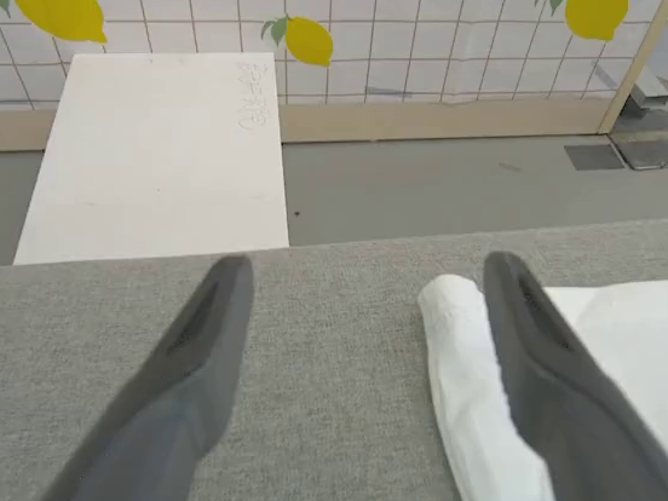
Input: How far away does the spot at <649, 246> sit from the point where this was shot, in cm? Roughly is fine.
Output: Approximately 25cm.
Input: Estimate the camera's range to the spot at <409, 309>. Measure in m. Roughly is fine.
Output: That's 0.22m.
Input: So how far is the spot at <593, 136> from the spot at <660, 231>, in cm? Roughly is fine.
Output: About 65cm.
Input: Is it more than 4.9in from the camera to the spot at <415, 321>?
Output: yes
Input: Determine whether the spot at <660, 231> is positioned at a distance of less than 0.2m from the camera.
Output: no
